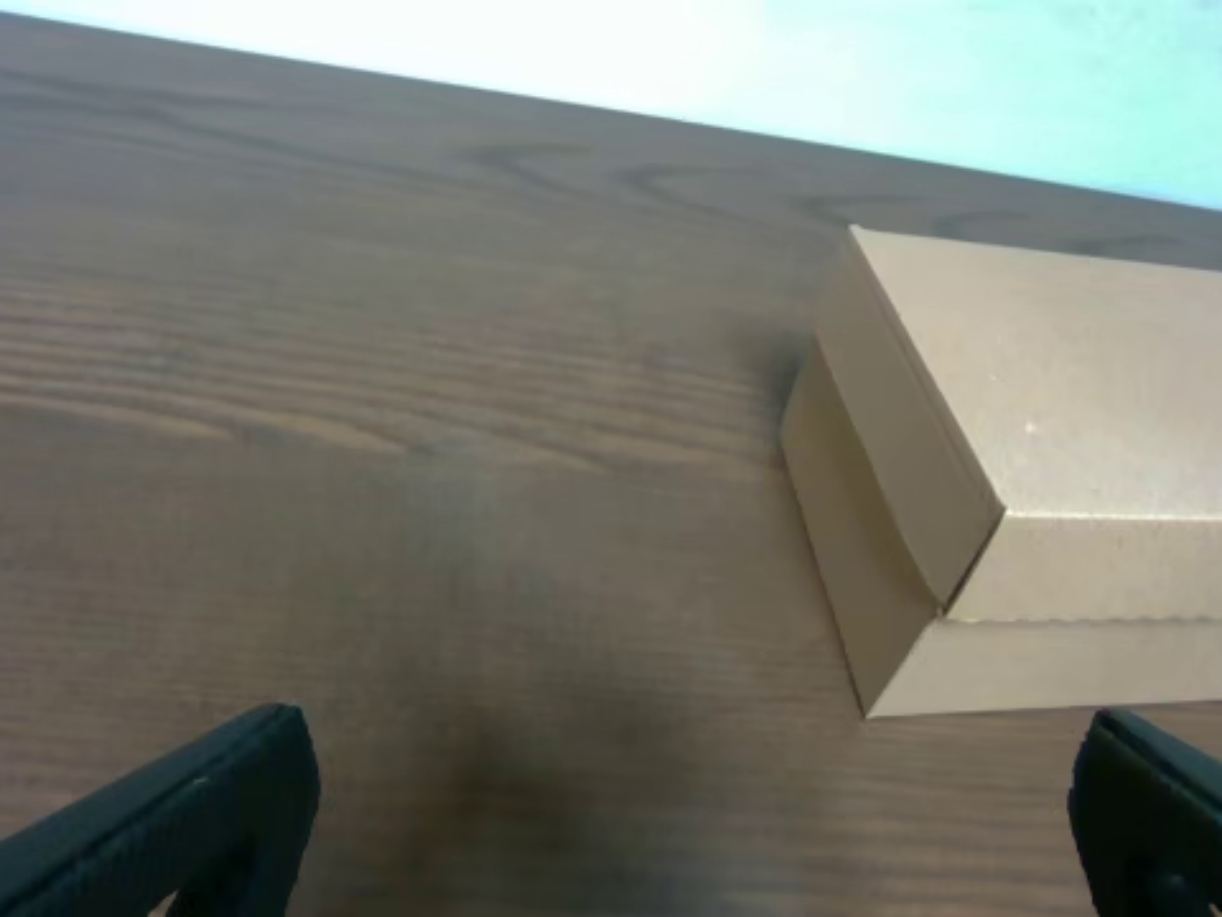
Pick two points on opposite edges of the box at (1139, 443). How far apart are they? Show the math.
Actual size ~ 15.6 cm
Endpoints: (1139, 266), (1139, 701)
Apparent size = 701 - 266 = 435 px
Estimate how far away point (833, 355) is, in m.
0.28
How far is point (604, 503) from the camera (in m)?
0.31
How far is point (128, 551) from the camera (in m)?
0.26
